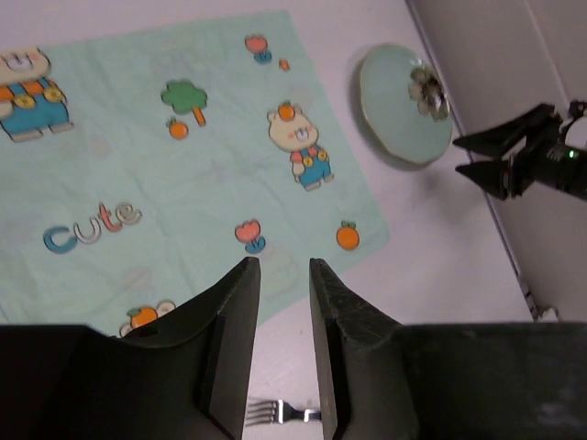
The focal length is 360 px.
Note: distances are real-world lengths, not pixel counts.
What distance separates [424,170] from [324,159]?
0.647 feet

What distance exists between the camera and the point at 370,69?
55.5 centimetres

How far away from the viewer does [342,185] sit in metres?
0.501

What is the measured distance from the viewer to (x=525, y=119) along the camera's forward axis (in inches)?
18.52

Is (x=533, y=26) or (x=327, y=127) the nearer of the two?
(x=327, y=127)

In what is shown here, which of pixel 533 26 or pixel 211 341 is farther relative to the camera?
pixel 533 26

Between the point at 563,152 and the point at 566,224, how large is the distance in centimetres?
24.6

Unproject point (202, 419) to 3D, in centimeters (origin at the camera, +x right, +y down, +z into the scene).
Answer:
(-1.8, 3.8, 7.0)

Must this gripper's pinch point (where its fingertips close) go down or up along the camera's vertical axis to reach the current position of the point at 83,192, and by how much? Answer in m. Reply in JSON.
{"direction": "up", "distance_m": 0.048}

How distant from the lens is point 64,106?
0.350 m

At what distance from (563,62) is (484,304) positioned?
400mm

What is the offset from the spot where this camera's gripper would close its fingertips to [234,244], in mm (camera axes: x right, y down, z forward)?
(-65, 6, 263)

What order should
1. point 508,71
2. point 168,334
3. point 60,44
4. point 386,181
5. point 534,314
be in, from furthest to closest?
point 534,314
point 508,71
point 386,181
point 60,44
point 168,334

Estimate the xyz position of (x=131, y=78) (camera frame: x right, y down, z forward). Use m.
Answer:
(-0.178, -0.159, 0.386)

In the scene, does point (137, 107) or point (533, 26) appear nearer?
point (137, 107)

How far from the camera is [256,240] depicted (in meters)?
0.426

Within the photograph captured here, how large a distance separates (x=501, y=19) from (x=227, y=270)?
598 mm

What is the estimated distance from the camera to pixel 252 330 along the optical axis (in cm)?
13.4

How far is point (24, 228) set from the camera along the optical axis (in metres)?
0.319

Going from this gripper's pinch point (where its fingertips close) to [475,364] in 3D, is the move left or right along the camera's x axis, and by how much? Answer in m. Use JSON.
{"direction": "right", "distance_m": 0.022}

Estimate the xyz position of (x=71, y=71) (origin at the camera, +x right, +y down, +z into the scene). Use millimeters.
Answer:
(-227, -156, 359)

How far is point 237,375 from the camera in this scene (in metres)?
0.098

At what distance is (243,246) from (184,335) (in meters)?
0.350

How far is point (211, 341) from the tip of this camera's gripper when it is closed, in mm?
79

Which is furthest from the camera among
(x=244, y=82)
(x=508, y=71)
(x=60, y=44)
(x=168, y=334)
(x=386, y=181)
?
(x=508, y=71)

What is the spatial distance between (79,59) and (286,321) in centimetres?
36.1

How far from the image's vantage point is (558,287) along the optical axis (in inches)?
26.36
